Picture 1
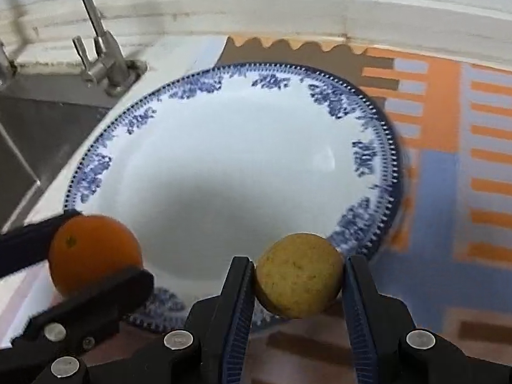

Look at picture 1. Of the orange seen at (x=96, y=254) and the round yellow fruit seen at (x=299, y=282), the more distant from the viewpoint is the orange.
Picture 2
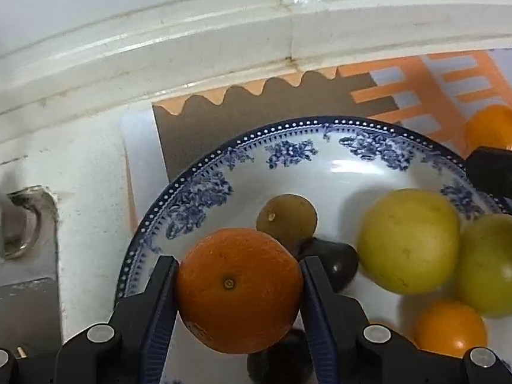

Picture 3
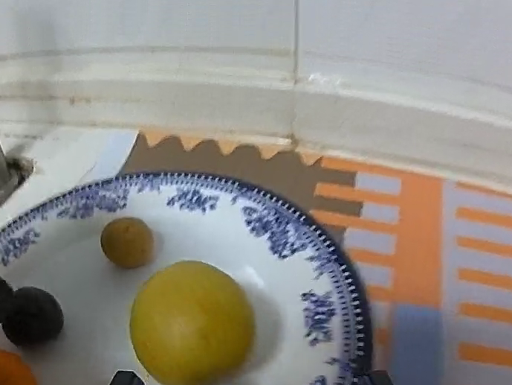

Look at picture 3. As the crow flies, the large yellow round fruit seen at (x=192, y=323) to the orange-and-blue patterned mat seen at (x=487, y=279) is 159 millimeters.
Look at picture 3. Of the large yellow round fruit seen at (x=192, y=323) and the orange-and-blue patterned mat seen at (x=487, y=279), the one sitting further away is the orange-and-blue patterned mat.
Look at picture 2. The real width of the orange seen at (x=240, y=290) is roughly 36 millimeters.
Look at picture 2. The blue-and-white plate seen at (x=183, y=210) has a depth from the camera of 183 millimeters.
